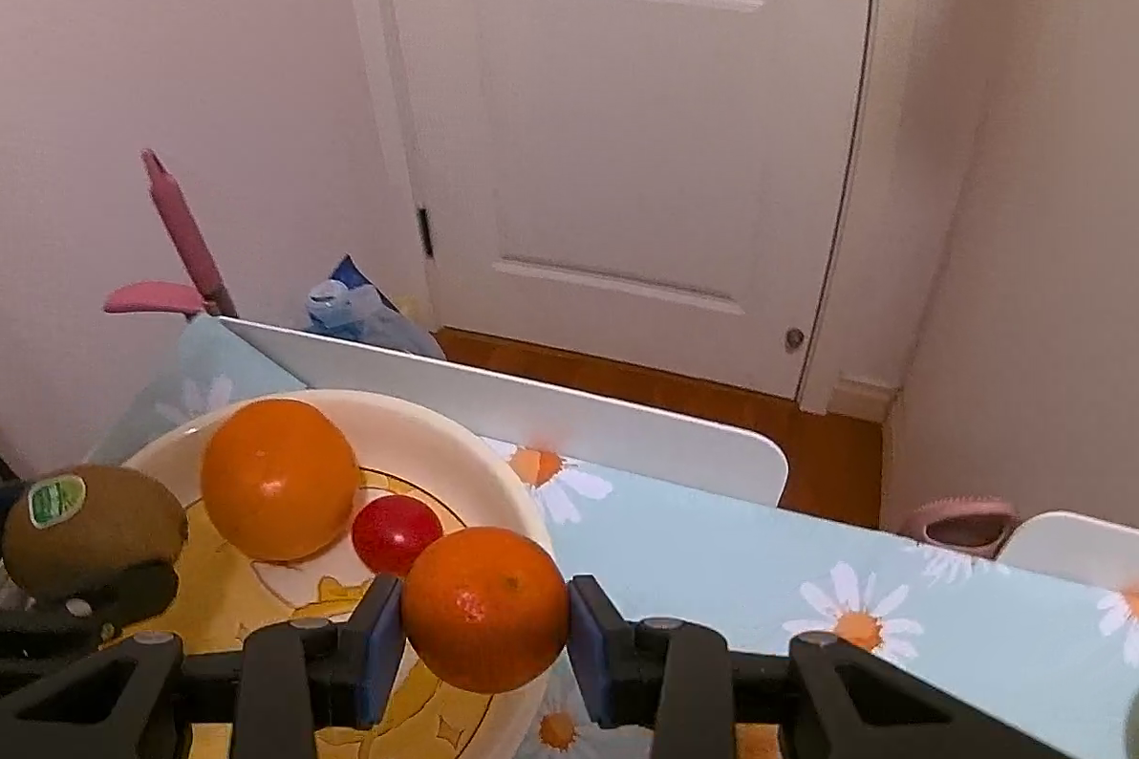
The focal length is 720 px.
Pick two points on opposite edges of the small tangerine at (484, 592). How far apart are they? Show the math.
Real span ≈ 3.2 cm
Edge pixels: (484, 527), (484, 694)
Apparent span = 694 - 527 = 167 px
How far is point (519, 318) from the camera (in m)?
1.451
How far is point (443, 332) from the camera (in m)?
1.549
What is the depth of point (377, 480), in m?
0.291
